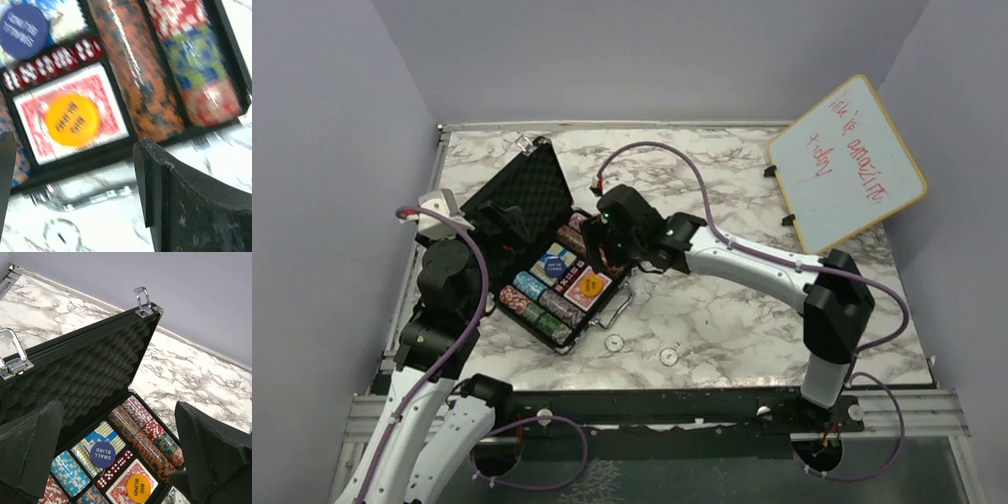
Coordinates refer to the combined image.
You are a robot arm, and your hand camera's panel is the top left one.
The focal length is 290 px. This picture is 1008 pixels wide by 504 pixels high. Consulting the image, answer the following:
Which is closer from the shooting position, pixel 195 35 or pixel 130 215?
pixel 195 35

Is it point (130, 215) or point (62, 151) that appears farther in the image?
point (130, 215)

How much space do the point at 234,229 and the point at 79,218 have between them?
26.6 cm

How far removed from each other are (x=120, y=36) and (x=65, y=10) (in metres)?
0.06

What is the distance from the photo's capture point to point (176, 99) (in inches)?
9.49

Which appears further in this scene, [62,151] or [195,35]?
[62,151]

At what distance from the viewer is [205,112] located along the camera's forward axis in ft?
0.75

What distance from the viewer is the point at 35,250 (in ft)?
1.02

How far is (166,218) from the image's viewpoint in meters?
0.10

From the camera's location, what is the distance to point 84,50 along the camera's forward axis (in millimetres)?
248

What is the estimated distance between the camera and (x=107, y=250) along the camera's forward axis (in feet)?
0.99

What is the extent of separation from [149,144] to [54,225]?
0.694 ft

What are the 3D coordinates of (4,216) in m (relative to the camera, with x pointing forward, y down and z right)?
(0.127, 0.040, -0.054)

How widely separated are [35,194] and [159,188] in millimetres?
186

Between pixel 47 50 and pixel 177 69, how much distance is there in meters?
0.11

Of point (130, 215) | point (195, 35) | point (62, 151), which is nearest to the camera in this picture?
point (195, 35)

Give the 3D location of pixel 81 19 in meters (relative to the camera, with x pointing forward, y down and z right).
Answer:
(0.243, -0.091, -0.038)

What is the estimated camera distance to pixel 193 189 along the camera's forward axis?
0.08 m

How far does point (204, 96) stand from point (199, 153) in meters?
0.07

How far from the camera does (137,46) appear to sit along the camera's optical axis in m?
0.23

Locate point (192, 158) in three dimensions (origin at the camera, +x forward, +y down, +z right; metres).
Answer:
(0.280, 0.030, 0.060)

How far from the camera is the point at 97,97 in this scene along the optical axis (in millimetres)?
254

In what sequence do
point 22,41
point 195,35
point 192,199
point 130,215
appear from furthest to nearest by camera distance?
point 130,215, point 22,41, point 195,35, point 192,199
